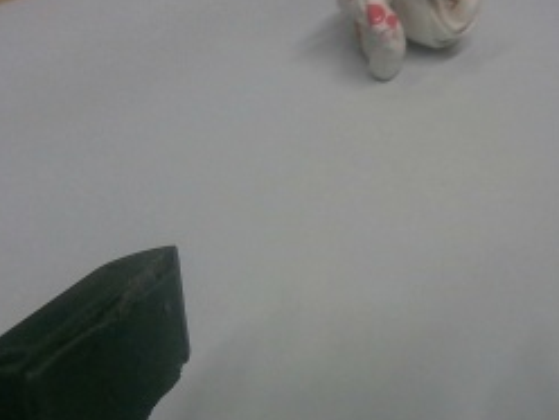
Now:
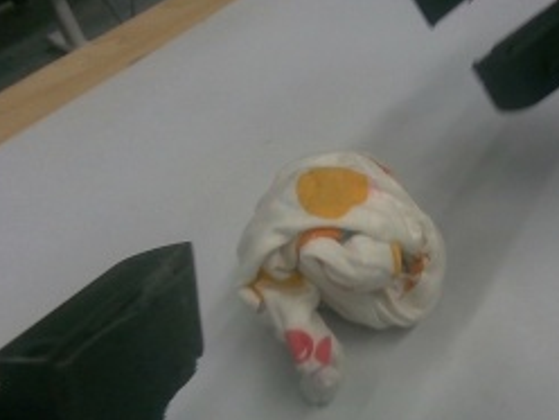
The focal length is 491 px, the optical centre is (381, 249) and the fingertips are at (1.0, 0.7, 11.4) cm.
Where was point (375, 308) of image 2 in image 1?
[429, 16]
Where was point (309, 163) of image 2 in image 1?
out of view
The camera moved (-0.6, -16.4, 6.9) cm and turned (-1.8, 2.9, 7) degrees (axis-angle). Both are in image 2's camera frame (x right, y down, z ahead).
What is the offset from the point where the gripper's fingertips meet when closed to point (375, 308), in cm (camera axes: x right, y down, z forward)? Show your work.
Match in image 1: (429, 16)
Lens distortion: small
Without the rotation = (429, 16) rotated by (1.8, -2.9, -7) degrees = (375, -5)
Parallax in y = -5 - 308 = -313 px
Pixels from centre = -5 - 249 = -254 px
Depth = (focal length * move down - pixels from centre * move ahead) / parallax = (491 * (-16.4) - (-254) * 6.9) / (-313) = (-8052.4 - (-1752.6)) / (-313) = -6299.8 / (-313) = 20.1 cm
Right of the camera = (x - centre x) * depth / focal length = (375 - 381) * 20.1 / 491 = -0.2 cm
Down from the camera = (y - centre y) * depth / focal length = (308 - 249) * 20.1 / 491 = 2.4 cm
Offset = (right, down, depth) - fingertips = (-0.2, 2.4, 20.1) - (1.0, 0.7, 11.4) = (-1.2, 1.7, 8.7) cm
Between the fingers? no
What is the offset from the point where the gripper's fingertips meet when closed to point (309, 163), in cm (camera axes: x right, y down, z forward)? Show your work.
Match in image 1: out of view, so can't triangulate
Depth by eye: about 19.8 cm
Right of the camera = (x - centre x) * depth / focal length = (309 - 381) * 19.8 / 491 = -2.9 cm
Down from the camera = (y - centre y) * depth / focal length = (163 - 249) * 19.8 / 491 = -3.5 cm
Offset = (right, down, depth) - fingertips = (-2.9, -3.5, 19.8) - (1.0, 0.7, 11.4) = (-3.9, -4.2, 8.4) cm
Between the fingers? no
